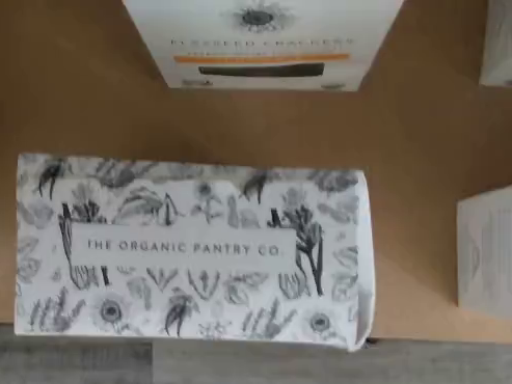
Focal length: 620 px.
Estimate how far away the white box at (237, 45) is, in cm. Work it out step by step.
Physical span ≈ 11.6 cm
Edge pixels: (147, 45), (379, 45)
Span in pixels = 379 - 147 = 232 px
Distance from the camera = focal length × physical span / span in pixels = 620 × 11.6 / 232 = 31.0 cm
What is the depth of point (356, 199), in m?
0.199
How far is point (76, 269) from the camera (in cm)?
21.6
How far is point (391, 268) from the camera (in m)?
0.386
